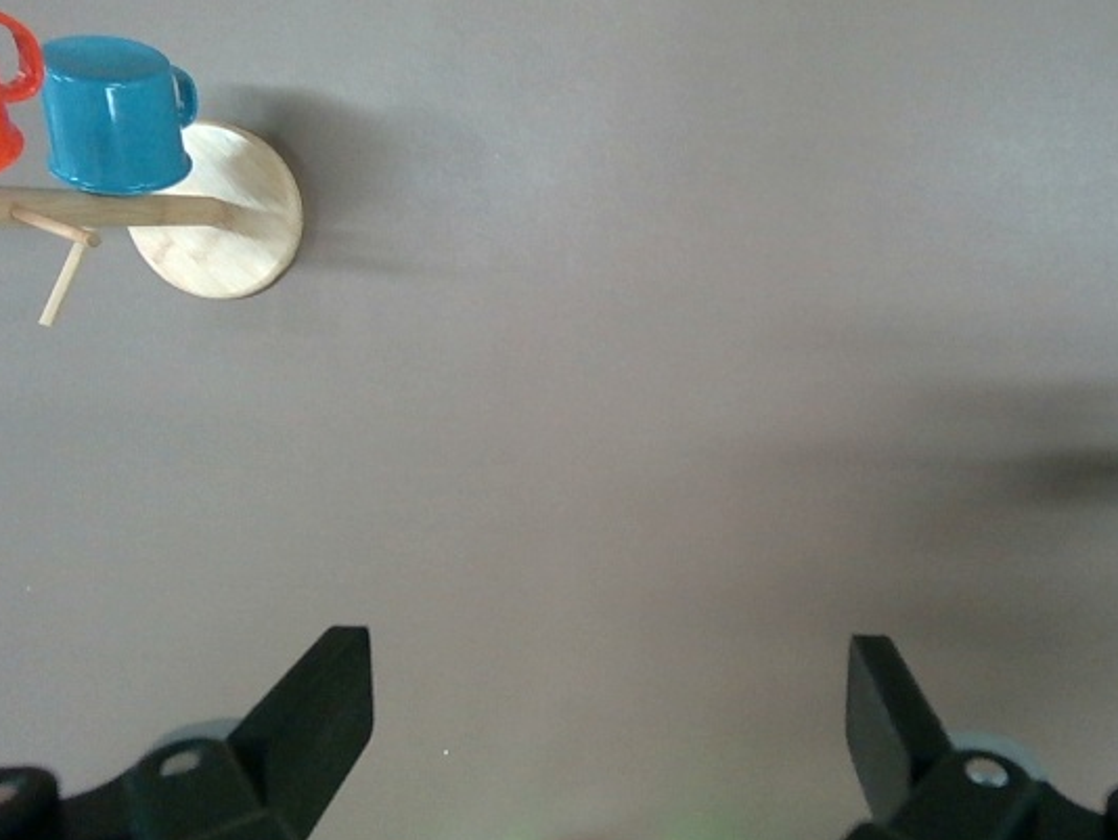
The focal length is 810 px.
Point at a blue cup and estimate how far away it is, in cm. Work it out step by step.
Location: (118, 101)
Endpoints: (120, 38), (120, 193)
Span in the image = 193 - 38 = 155 px
Actual span: about 8.9 cm
Distance from the camera = focal length * actual span / span in the image = 810 * 8.9 / 155 = 46.5 cm
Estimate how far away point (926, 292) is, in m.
0.62
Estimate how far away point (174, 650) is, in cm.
68.0
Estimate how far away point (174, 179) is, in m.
0.49
